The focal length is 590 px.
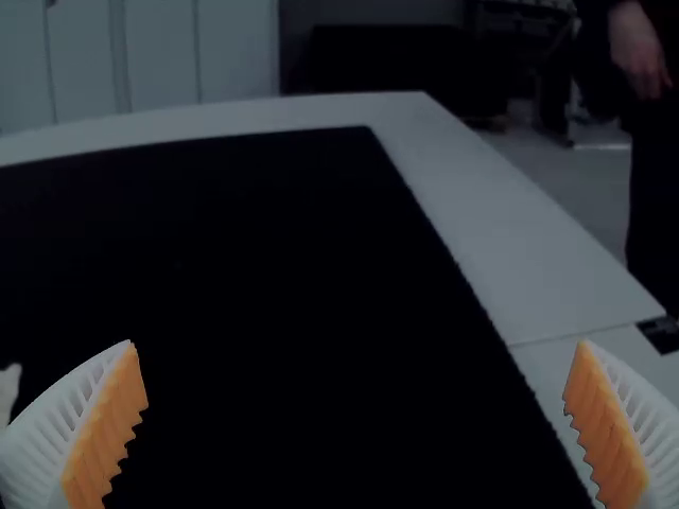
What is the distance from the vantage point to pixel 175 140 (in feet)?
2.681

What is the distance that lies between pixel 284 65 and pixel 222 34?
77.3 centimetres

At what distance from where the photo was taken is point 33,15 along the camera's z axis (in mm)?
2832

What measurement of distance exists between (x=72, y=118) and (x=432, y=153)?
3183 millimetres

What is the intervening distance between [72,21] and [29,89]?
21.19 inches

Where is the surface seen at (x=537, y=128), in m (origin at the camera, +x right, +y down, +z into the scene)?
(1.156, -0.831, 3.322)

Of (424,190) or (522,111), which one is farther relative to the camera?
(522,111)

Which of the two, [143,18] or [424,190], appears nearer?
[424,190]

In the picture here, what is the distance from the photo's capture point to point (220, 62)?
3.266 metres

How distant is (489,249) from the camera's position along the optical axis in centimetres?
57.0

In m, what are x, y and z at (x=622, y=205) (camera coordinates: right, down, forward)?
(1.276, -0.280, 2.438)

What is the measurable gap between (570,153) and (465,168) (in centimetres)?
255.3

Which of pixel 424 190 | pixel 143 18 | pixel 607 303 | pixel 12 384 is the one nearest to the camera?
pixel 12 384

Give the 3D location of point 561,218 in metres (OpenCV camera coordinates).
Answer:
(0.247, -0.054, 0.635)

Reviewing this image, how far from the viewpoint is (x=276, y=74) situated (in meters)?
3.373

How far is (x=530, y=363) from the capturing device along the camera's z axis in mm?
421

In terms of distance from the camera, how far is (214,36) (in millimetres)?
3174

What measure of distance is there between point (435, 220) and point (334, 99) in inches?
20.67

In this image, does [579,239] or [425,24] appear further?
[425,24]

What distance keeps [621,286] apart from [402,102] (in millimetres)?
648

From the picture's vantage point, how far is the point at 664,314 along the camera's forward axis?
1.545 ft

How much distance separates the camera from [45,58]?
3.007 m

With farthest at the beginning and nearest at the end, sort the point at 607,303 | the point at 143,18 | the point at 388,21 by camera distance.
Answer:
1. the point at 388,21
2. the point at 143,18
3. the point at 607,303
